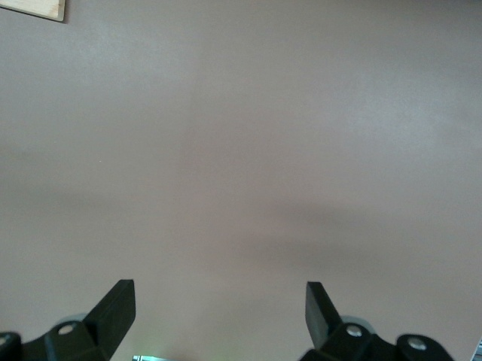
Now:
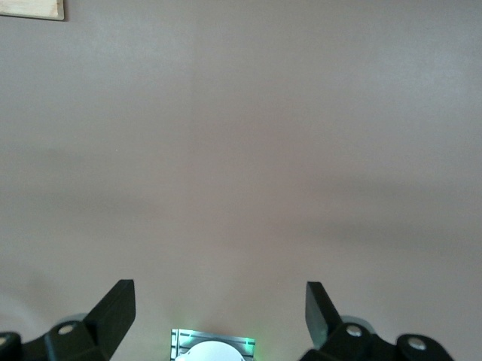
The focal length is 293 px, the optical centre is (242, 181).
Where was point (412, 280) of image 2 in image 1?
[376, 313]
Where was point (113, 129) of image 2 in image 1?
[99, 139]
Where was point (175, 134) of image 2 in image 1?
[165, 151]
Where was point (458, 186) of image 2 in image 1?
[422, 227]
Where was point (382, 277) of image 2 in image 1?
[350, 308]
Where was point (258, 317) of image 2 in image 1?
[227, 345]
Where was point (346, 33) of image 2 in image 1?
[340, 79]
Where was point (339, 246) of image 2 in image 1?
[313, 276]
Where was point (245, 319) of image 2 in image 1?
[214, 346]
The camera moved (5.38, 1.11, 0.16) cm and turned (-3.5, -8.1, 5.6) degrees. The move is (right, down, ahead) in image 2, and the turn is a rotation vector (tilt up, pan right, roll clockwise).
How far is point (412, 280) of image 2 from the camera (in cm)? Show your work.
In image 1: (376, 313)
Lens distortion: small
Corrected for the turn = (376, 313) rotated by (3.5, 8.1, -5.6) degrees = (438, 285)
Parallax in x = 438 − 412 = 26 px
Pixels from centre = 438 − 242 = 196 px
Depth = (focal length × move right − pixels from centre × move ahead) / parallax = (293 × 5.38 − 196 × 0.16) / 26 = (1576.34 − 31.36) / 26 = 1544.98 / 26 = 59.4 cm
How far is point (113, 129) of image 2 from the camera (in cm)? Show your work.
In image 1: (99, 139)
Lens distortion: small
Corrected for the turn = (99, 139) rotated by (3.5, 8.1, -5.6) degrees = (142, 135)
Parallax in x = 142 − 113 = 29 px
Pixels from centre = 142 − 242 = -100 px
Depth = (focal length × move right − pixels from centre × move ahead) / parallax = (293 × 5.38 − (-100) × 0.16) / 29 = (1576.34 − (-16)) / 29 = 1592.34 / 29 = 54.9 cm
